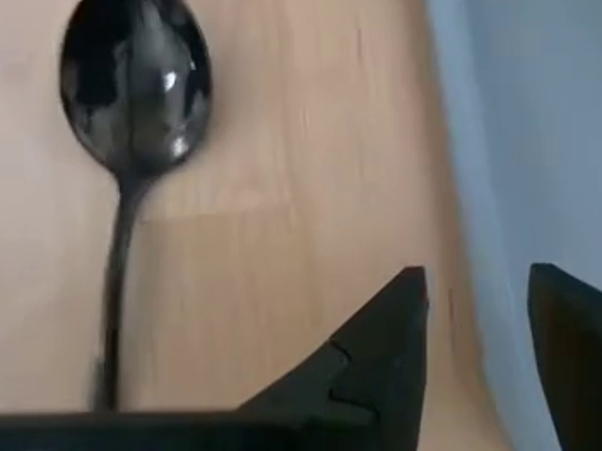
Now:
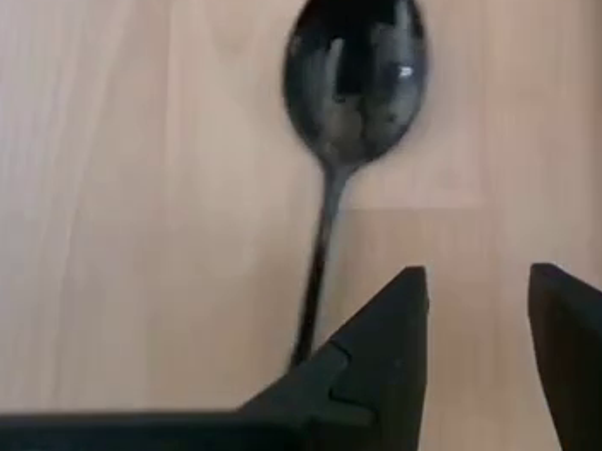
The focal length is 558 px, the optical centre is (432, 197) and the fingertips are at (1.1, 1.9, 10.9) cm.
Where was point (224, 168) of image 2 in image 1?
[14, 193]
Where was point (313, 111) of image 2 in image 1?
[92, 127]
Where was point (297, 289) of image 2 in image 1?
[94, 309]
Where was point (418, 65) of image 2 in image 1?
[199, 70]
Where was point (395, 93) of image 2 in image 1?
[166, 102]
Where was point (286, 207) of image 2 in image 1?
[81, 227]
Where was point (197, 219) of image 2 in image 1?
out of view
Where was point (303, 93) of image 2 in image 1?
[77, 108]
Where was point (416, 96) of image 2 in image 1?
[201, 102]
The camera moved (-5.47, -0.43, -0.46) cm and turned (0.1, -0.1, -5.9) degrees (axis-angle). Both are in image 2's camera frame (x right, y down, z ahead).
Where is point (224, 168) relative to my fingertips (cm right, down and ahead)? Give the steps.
Match in image 1: (14, 193)
Lens distortion: small
Without the rotation = (14, 193) rotated by (-0.1, 0.1, 5.9) degrees = (18, 151)
Parallax in x = 18 − 224 = -206 px
Pixels from centre = 18 − 432 = -414 px
Depth = (focal length × move right − pixels from centre × move ahead) ÷ parallax = (558 × (-5.47) − (-414) × (-0.46)) ÷ (-206) = (-3052.26 − 190.44) ÷ (-206) = -3242.7 ÷ (-206) = 15.7 cm
Right of the camera = (x − centre x) × depth ÷ focal length = (224 − 432) × 15.7 ÷ 558 = -5.9 cm
Down from the camera = (y − centre y) × depth ÷ focal length = (168 − 197) × 15.7 ÷ 558 = -0.8 cm
From the fingertips = (right, down, depth) − fingertips = (-5.9, -0.8, 15.7) − (1.1, 1.9, 10.9) = (-7.0, -2.7, 4.8) cm
Between the fingers? no
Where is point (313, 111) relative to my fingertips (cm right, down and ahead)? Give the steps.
Match in image 1: (92, 127)
Lens distortion: small
Without the rotation = (92, 127) rotated by (-0.1, 0.1, 5.9) degrees = (102, 94)
Parallax in x = 102 − 313 = -211 px
Pixels from centre = 102 − 432 = -330 px
Depth = (focal length × move right − pixels from centre × move ahead) ÷ parallax = (558 × (-5.47) − (-330) × (-0.46)) ÷ (-211) = (-3052.26 − 151.8) ÷ (-211) = -3204.06 ÷ (-211) = 15.2 cm
Right of the camera = (x − centre x) × depth ÷ focal length = (313 − 432) × 15.2 ÷ 558 = -3.2 cm
Down from the camera = (y − centre y) × depth ÷ focal length = (111 − 197) × 15.2 ÷ 558 = -2.3 cm
From the fingertips = (right, down, depth) − fingertips = (-3.2, -2.3, 15.2) − (1.1, 1.9, 10.9) = (-4.3, -4.2, 4.3) cm
Between the fingers? no
